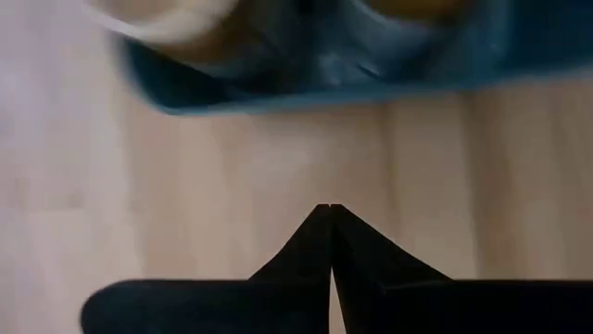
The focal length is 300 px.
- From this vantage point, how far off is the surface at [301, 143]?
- 20.5 centimeters.
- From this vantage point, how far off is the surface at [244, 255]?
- 21.8 centimeters.
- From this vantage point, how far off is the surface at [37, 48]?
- 24.5 centimeters.
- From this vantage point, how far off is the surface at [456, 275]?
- 18.9 centimeters.
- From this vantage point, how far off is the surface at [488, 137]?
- 18.2 centimeters.
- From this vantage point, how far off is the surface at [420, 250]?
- 19.3 centimeters.
